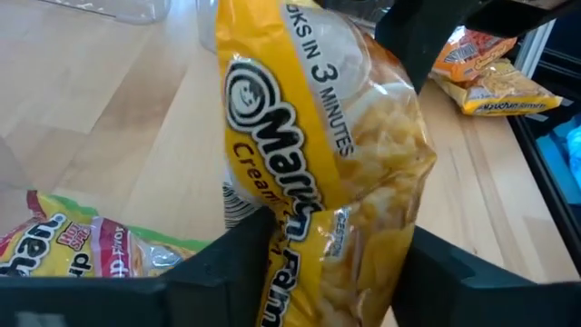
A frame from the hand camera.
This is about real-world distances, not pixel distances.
- Based on this photo, what's the distance between the point at (412, 207) and the point at (211, 176)? A rough figure will do.
- 8 inches
- How much is the distance from the point at (503, 173) to the point at (415, 261)? A rough figure will do.
- 14 inches
- distance the point at (321, 242) and the point at (525, 154)
A rough figure will do.
- 17 inches
- So which is further, the point at (503, 173) or the point at (44, 53)?
- The point at (503, 173)
- For this photo, is the point at (525, 154) or the point at (321, 242) closer to the camera?
- The point at (321, 242)
- How far away from the viewer does the point at (415, 261) sit? A rough figure will do.
- 3 inches
- quick q: the point at (412, 207) under 2 inches from the cam?
- No
- Estimate the distance between the camera and the point at (211, 176). A rough figure will do.
- 9 inches
